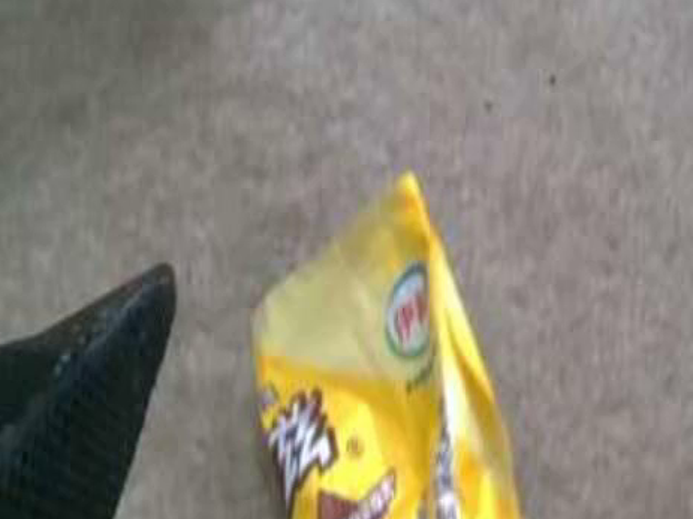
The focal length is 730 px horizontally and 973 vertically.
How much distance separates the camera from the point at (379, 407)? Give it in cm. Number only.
18
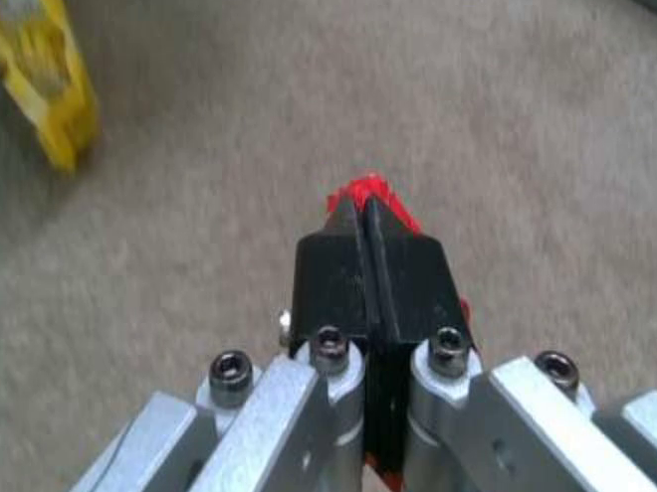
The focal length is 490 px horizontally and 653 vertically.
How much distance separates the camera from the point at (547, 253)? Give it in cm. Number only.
28
